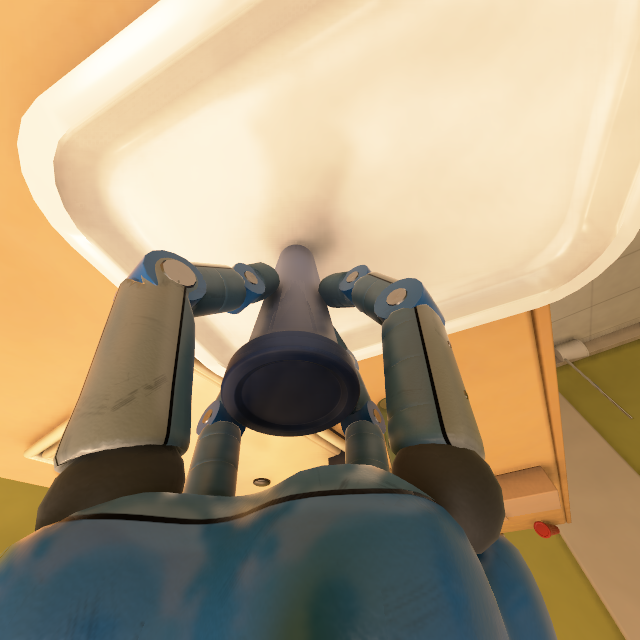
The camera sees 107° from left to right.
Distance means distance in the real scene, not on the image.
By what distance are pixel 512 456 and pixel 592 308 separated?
1605 mm

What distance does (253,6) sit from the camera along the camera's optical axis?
10.3 cm

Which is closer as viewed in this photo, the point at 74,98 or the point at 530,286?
the point at 74,98

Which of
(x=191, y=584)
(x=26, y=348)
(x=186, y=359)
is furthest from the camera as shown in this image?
(x=26, y=348)

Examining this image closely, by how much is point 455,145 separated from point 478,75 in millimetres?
32

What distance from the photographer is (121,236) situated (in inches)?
6.97

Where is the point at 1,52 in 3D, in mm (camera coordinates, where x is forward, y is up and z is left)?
(127, 145, 172)

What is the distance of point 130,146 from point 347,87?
13.8 centimetres

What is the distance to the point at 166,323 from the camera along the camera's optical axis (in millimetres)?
55

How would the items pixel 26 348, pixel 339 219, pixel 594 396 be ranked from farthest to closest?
1. pixel 594 396
2. pixel 26 348
3. pixel 339 219

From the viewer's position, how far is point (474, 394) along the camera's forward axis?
13.67 inches

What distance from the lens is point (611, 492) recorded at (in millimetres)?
1155

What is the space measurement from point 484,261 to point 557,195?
0.061 metres

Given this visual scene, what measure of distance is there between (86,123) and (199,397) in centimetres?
26.9

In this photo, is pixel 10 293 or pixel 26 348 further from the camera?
pixel 26 348

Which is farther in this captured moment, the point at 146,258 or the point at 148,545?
the point at 146,258

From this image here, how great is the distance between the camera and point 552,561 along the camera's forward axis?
1175 mm

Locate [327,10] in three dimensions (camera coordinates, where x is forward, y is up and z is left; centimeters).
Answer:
(11.6, 15.3, -0.4)

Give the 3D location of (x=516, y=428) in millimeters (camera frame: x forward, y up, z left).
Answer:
(419, -194, -351)

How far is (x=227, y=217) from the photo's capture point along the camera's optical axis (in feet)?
0.581

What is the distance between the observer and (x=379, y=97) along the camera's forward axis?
0.455ft

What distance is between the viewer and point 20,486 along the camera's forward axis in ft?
3.967

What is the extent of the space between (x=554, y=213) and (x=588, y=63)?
0.086 m
